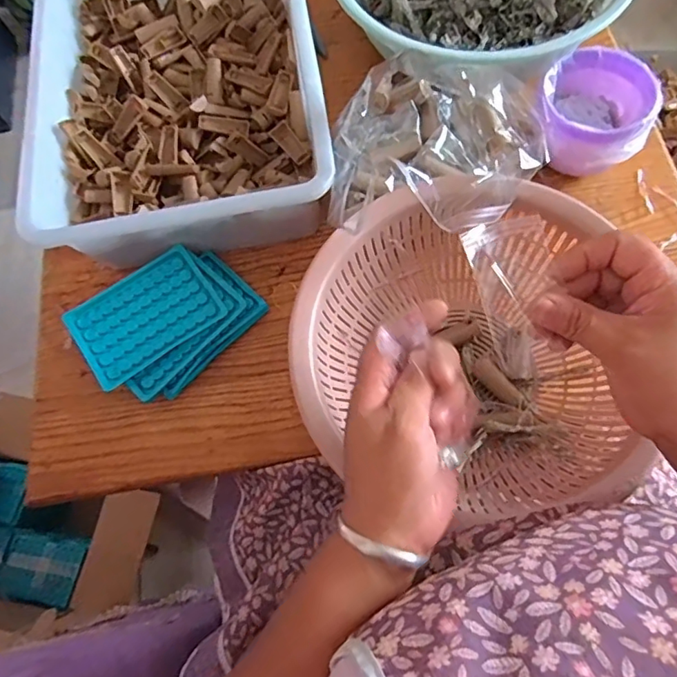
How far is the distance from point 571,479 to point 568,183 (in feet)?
1.051

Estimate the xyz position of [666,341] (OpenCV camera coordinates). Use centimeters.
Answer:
(17.5, 0.2, 27.9)

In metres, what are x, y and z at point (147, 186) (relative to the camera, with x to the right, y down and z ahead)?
(-0.189, -0.151, 0.532)

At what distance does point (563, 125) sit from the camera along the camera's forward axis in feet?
1.612

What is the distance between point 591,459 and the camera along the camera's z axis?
1.363 ft

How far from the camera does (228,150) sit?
21.47 inches

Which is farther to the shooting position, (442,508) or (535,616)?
(442,508)

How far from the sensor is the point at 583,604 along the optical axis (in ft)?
0.739

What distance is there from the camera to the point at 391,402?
0.306 metres

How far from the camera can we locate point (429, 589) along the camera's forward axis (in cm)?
26.6

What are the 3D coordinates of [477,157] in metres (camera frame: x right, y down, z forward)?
(0.128, -0.166, 0.479)

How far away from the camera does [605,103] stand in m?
0.549

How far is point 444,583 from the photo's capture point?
265mm

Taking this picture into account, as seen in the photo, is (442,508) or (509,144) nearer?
(442,508)

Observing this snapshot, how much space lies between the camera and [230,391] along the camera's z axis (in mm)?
535

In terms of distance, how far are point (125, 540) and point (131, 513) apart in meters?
0.040

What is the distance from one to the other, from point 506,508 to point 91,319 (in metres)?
0.411

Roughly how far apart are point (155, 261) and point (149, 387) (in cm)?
12.8

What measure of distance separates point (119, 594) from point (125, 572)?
3.1cm

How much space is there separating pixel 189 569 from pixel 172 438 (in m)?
0.608

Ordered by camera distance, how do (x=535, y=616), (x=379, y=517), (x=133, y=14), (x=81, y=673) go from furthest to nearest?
(x=133, y=14)
(x=81, y=673)
(x=379, y=517)
(x=535, y=616)

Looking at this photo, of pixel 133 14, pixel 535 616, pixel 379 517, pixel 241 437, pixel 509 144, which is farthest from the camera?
pixel 133 14
